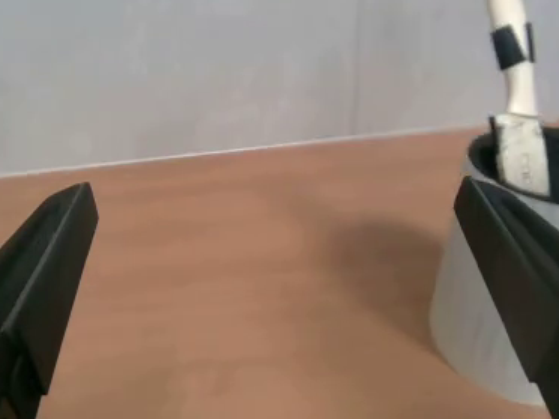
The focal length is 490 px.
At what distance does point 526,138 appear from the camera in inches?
15.53

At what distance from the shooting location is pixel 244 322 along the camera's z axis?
0.529 m

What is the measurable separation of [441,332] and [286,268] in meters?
0.195

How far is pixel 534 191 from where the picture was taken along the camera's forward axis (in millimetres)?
386

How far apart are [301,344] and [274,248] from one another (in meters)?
0.171

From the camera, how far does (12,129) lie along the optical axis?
0.800m

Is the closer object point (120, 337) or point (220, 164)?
point (120, 337)

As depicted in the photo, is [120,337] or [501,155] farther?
[120,337]

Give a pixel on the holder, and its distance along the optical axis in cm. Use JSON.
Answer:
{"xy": [475, 313], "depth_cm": 45.9}

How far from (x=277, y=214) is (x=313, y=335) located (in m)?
0.246

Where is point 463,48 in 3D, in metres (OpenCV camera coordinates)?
(0.327, -0.288, 0.904)

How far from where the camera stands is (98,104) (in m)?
0.810

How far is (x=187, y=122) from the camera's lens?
0.864 meters

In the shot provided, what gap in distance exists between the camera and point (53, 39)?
0.738 metres

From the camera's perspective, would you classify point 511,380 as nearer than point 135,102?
Yes

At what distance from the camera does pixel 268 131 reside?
35.78 inches

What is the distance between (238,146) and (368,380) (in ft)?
1.807

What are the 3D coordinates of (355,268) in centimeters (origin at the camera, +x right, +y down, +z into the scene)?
(9.1, 7.2, 60.9)
